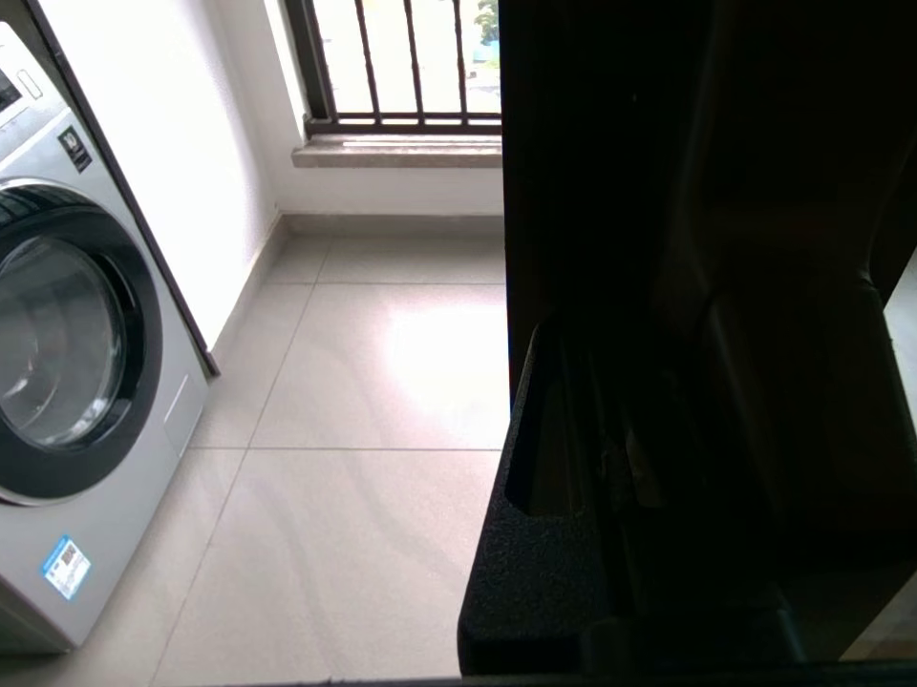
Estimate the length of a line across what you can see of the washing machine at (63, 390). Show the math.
Actual size ≈ 91.8 cm
Opposite edges: (63, 100), (63, 650)
Apparent size = 650 − 100 = 550 px
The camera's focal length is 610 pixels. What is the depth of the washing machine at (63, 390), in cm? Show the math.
Depth = focal length × actual size / apparent size = 610 × 91.8 / 550 = 101.8 cm
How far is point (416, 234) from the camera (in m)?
1.912
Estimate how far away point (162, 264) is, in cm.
132.0
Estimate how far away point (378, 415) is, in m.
1.434
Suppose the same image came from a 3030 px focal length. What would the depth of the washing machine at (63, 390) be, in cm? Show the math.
Depth = focal length × actual size / apparent size = 3030 × 91.8 / 550 = 505.7 cm
